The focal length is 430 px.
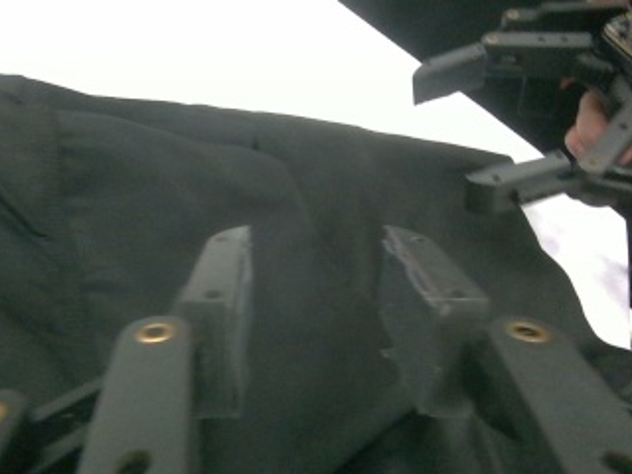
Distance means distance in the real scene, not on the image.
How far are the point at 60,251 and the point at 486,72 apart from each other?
256 mm

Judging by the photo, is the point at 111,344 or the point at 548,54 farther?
the point at 548,54

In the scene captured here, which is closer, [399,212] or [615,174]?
[615,174]

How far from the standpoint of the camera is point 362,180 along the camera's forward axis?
0.846 ft

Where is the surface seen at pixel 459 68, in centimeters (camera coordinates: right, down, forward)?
(8.5, -10.1, 26.4)

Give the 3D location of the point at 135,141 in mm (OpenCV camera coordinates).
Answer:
(-79, -42, 181)

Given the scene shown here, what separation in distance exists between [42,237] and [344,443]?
13.4 cm

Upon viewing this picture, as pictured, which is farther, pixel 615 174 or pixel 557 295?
pixel 557 295

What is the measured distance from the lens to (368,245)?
0.758 ft

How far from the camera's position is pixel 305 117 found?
253 millimetres

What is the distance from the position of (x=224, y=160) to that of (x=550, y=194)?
0.15 meters

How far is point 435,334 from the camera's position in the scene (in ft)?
0.25

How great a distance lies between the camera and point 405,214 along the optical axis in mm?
261

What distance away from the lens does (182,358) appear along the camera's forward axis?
0.06 m

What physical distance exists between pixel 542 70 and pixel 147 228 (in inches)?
9.56

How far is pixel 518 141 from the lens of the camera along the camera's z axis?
1.323ft

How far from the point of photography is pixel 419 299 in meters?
0.08

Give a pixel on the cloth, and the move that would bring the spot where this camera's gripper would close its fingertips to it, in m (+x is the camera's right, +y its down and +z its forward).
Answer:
(103, 198), offset (-0.083, -0.023, 0.049)
